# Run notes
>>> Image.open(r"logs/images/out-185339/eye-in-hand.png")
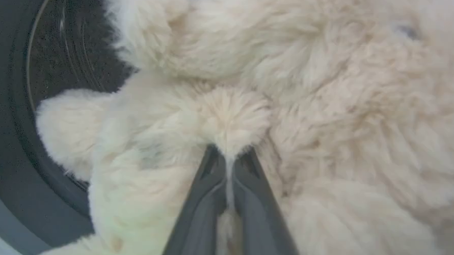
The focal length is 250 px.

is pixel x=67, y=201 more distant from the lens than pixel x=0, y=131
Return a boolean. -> True
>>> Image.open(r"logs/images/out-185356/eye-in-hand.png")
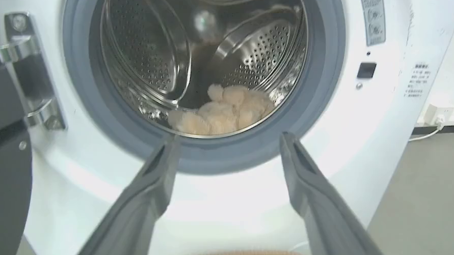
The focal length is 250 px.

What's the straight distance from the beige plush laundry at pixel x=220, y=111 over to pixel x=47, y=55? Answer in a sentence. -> That's roughly 31.9 centimeters.
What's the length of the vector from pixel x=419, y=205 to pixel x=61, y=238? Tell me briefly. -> About 93.3 centimeters apart.
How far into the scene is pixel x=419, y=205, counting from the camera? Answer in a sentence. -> I'd say 73.7 centimeters.
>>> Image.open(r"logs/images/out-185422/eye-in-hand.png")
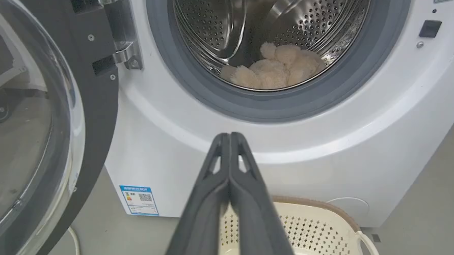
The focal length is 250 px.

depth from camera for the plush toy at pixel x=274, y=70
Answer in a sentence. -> The plush toy at pixel x=274, y=70 sits about 55.2 centimeters away.
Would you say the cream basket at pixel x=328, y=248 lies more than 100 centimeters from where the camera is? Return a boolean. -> False
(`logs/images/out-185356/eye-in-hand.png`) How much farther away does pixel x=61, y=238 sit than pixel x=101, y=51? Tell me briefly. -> About 9.1 centimeters further away.
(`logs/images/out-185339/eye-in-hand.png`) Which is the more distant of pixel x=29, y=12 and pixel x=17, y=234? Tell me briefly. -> Farther: pixel x=17, y=234
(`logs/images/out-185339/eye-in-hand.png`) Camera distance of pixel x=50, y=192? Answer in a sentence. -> The depth is 22.6 centimeters.
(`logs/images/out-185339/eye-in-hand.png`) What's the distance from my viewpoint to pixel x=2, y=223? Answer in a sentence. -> The depth is 19.3 centimeters.
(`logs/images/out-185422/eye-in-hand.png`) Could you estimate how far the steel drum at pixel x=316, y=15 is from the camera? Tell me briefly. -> 65.5 centimeters or so.
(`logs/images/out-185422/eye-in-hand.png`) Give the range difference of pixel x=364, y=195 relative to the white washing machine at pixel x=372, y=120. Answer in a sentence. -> It's 9.8 centimeters deeper.
